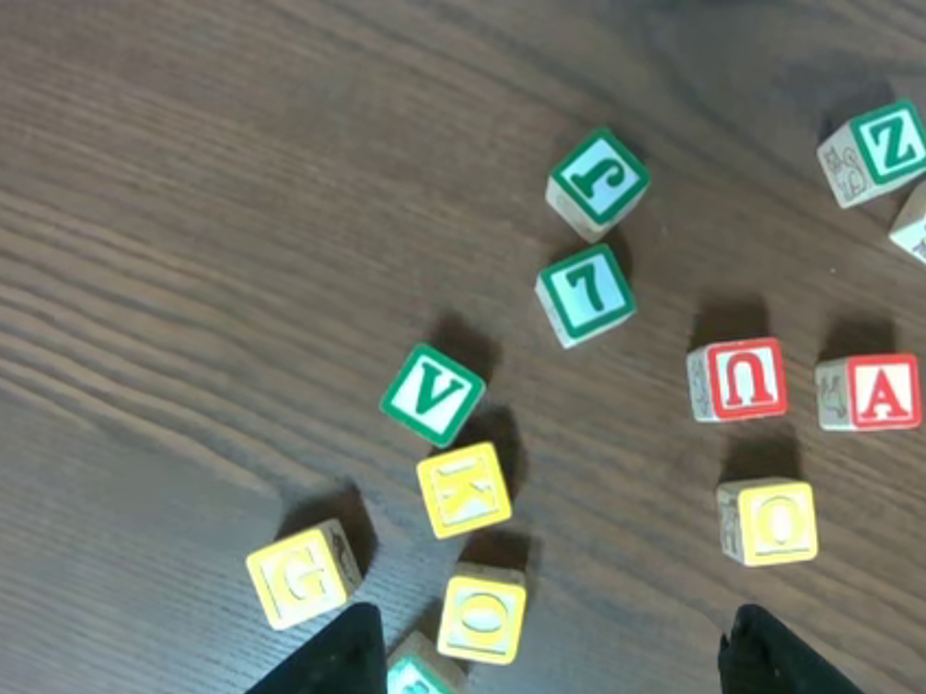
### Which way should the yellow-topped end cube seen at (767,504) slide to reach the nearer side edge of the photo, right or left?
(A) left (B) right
(B)

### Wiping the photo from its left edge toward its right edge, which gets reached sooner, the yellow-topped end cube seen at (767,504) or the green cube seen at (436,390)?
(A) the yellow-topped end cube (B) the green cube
(B)

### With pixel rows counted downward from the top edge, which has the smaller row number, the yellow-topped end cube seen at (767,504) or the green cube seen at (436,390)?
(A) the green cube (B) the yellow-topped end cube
(A)

